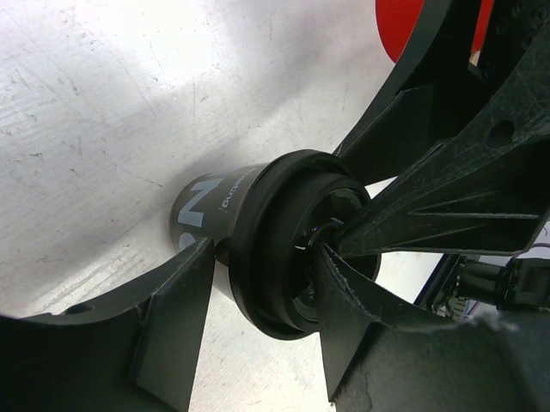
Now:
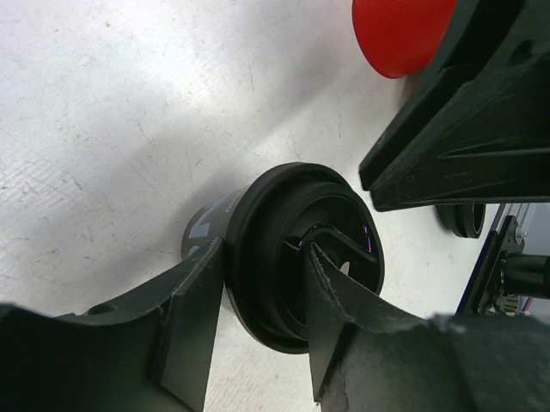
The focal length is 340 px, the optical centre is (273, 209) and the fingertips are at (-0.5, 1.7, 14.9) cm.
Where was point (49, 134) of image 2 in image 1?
[51, 24]
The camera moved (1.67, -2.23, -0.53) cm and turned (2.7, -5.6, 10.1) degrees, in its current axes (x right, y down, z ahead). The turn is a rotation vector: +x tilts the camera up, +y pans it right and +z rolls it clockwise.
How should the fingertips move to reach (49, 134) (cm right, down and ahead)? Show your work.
Match in image 1: (51, 24)
Lens distortion: small
With the camera's turn undone = (51, 24) rotated by (-2.7, 5.6, -10.1) degrees = (75, 90)
Disparity in y = 90 - 134 = -44 px
Pixels from centre = 90 - 209 = -119 px
Depth = (focal length * move down - pixels from centre * move ahead) / disparity = (340 * (-2.23) - (-119) * (-0.53)) / (-44) = (-758.2 - 63.07) / (-44) = -821.27 / (-44) = 18.7 cm
Right of the camera ~ -12.5 cm
Down from the camera ~ -4.2 cm
From the fingertips = (right, down, depth) - fingertips = (-12.5, -4.2, 18.7) - (-0.5, 1.7, 14.9) = (-12.0, -5.9, 3.8) cm
Would closing now pinch that exact spot? no
